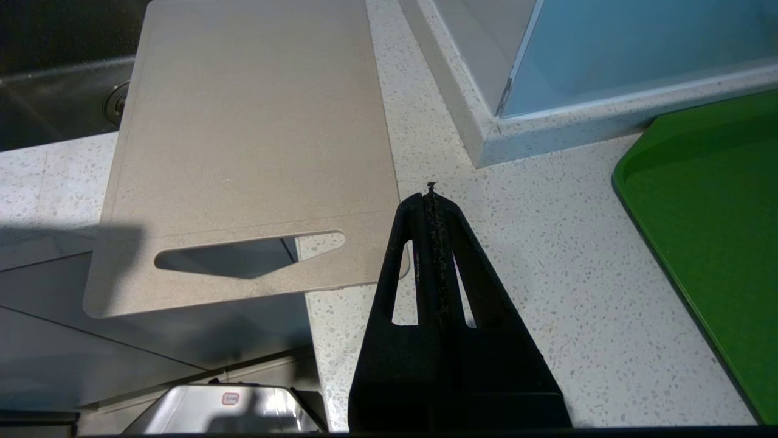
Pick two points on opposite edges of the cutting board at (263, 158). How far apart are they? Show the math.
True size ≈ 25.1 cm
Edges: (114, 158), (391, 158)
Size in the image = 391 - 114 = 277 px
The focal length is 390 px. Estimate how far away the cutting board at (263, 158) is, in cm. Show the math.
Distance from the camera = focal length · true size / size in the image = 390 · 25.1 / 277 = 35.3 cm
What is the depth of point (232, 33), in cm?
43.0
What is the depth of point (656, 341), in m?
0.295
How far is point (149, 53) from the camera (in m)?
0.414
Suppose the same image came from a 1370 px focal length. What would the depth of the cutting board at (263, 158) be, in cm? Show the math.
Distance from the camera = focal length · true size / size in the image = 1370 · 25.1 / 277 = 124.1 cm
